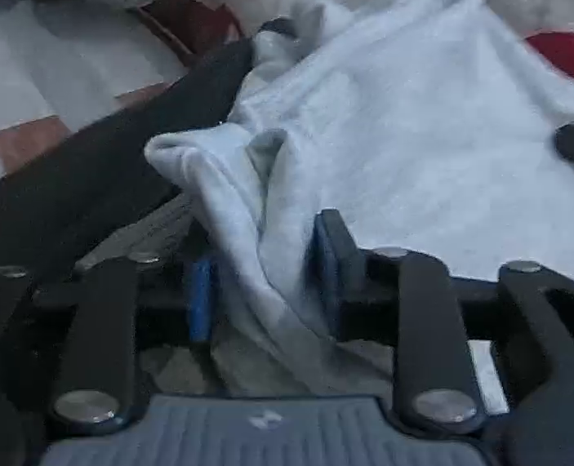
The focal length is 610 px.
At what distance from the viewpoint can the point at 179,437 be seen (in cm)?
6.4

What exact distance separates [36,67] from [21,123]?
0.072 meters

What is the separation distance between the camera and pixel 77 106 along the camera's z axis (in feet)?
1.604

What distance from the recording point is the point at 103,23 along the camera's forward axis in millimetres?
569

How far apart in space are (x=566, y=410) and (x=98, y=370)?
5.6 centimetres

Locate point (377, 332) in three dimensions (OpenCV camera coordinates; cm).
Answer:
(1.6, 1.8, 10.7)

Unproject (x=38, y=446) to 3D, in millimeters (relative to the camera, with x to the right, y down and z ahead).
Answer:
(-27, 25, 61)

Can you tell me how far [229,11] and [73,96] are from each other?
0.170 metres

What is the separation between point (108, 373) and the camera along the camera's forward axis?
0.236ft

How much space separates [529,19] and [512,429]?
1.490 ft

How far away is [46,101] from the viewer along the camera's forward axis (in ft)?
1.553

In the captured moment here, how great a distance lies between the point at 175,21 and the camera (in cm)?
59.8

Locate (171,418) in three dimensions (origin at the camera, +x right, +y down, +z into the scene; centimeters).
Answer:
(-1.3, 2.2, 6.7)

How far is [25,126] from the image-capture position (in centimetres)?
44.8

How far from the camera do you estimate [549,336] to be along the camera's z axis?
0.080 meters

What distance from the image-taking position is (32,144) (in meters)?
0.442
